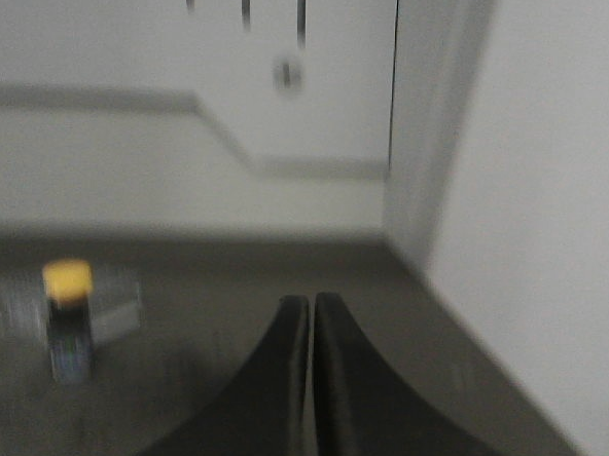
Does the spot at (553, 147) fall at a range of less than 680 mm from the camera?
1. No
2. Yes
2.
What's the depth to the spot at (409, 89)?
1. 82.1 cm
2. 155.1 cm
1.
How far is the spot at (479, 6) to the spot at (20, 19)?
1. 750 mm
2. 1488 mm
1.
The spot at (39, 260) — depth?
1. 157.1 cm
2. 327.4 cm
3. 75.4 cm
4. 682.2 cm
3.
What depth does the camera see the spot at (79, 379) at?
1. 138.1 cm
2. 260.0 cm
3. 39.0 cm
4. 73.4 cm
3.
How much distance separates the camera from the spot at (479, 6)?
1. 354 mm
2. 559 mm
2.
